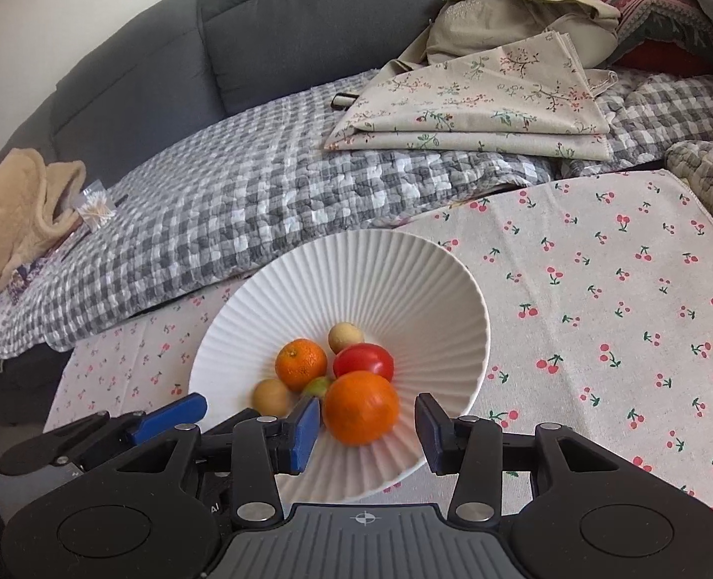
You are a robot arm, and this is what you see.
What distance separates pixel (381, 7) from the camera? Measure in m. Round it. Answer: 0.59 m
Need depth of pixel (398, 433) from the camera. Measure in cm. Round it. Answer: 19 cm
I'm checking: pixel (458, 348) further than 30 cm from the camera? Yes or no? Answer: no
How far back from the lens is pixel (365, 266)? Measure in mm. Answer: 292 mm
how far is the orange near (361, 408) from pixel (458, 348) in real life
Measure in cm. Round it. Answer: 7 cm
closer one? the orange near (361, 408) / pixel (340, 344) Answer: the orange near (361, 408)
